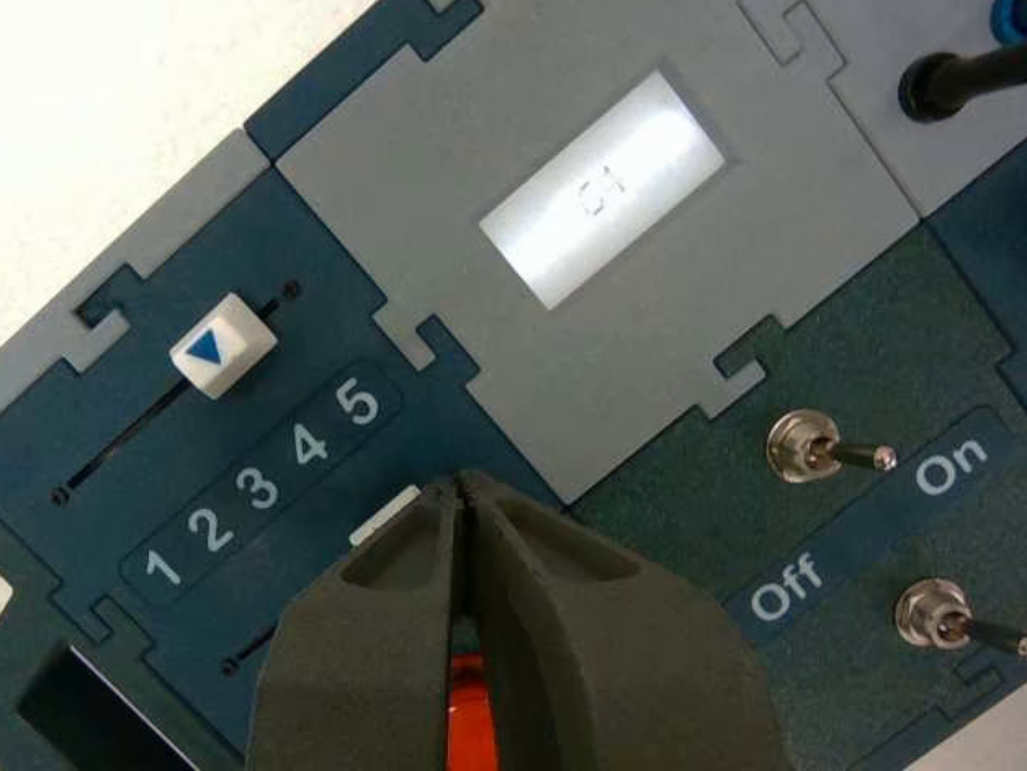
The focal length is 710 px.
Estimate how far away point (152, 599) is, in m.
0.166
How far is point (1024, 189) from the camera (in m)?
0.153
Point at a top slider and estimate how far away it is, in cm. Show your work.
Position in the image: (221, 347)
Opposite edges: (188, 382), (255, 315)
Apparent span = sqrt((255 - 188)^2 + (382 - 315)^2) = 95 px
Actual span ≈ 1.9 cm
Depth = focal length * actual span / apparent span = 710 * 1.9 / 95 = 14.2 cm
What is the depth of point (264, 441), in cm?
16.0
